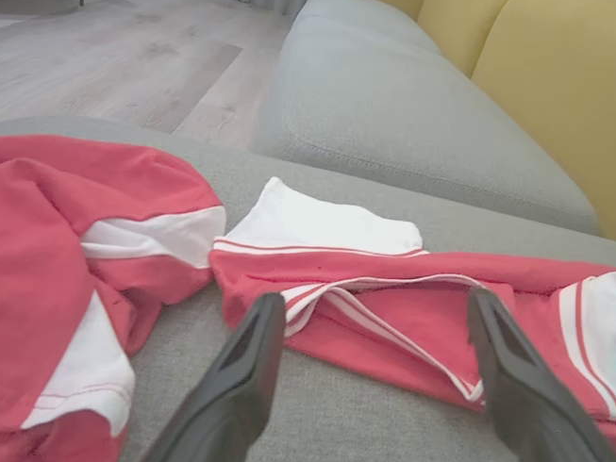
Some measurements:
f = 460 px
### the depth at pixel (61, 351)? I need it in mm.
Depth: 200 mm.

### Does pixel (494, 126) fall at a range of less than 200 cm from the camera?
Yes.

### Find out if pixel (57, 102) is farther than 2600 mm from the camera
No.

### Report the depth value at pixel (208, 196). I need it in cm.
The camera is 30.6 cm from pixel (208, 196).

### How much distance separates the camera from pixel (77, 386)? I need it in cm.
Depth: 19.3 cm.

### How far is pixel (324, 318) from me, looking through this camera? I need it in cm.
Roughly 26.4 cm from the viewpoint.

